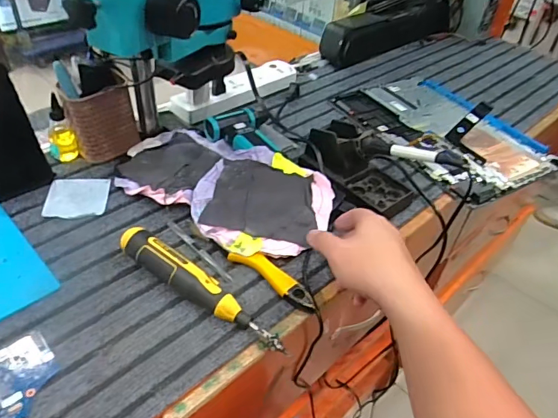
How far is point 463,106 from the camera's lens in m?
0.89

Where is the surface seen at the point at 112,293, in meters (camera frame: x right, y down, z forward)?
(-0.184, 0.094, 0.493)

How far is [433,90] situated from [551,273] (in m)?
0.99

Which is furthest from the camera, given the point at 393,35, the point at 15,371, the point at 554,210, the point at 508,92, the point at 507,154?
the point at 554,210

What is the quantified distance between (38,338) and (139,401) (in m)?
0.13

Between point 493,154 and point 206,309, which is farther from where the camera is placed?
point 493,154

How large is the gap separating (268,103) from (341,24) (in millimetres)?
306

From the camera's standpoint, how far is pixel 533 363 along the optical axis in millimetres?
1220

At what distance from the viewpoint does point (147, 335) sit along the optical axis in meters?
0.46

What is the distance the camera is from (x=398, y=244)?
0.43 m

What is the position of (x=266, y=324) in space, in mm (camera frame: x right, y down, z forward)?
(-14, 124, 479)

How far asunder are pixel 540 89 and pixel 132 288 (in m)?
0.98

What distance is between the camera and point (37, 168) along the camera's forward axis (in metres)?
0.61

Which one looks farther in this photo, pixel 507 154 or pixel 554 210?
pixel 554 210

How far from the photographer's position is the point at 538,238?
157.8 centimetres

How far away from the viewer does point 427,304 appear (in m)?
0.39

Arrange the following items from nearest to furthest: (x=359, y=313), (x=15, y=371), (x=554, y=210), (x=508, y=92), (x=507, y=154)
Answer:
(x=15, y=371) → (x=359, y=313) → (x=507, y=154) → (x=508, y=92) → (x=554, y=210)

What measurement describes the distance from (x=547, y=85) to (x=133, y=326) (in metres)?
1.03

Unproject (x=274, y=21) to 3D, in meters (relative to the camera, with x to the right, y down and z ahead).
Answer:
(-0.023, -1.029, 2.456)

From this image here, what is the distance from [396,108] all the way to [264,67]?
0.27 metres

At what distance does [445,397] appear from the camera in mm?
358

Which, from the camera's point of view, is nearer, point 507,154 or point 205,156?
point 205,156

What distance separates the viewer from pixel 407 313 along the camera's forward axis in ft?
1.29
